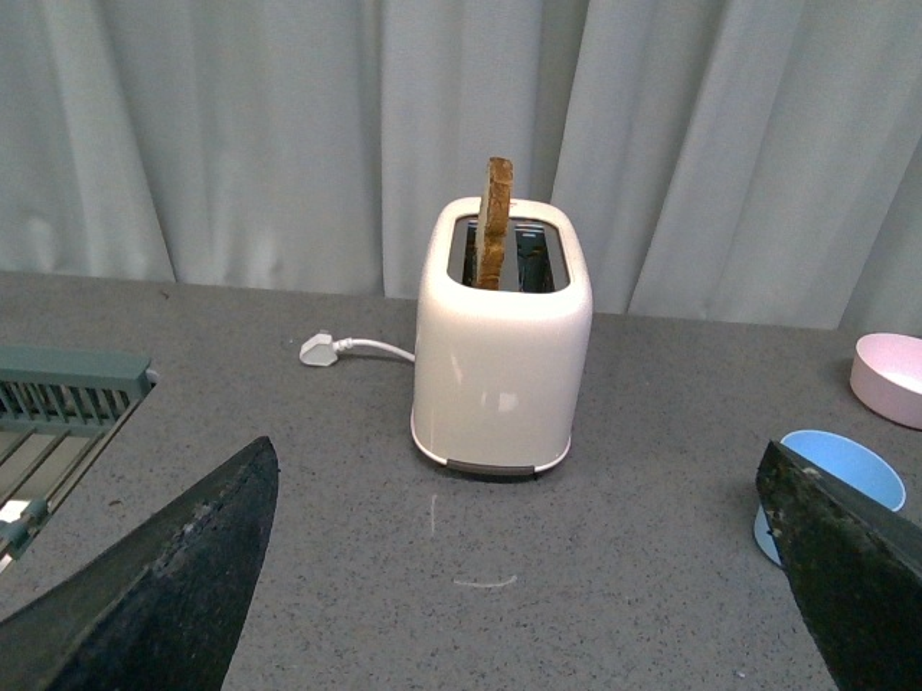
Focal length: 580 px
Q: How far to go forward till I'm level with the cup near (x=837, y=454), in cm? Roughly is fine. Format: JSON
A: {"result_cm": 24}
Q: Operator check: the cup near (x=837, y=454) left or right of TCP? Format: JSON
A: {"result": "right"}
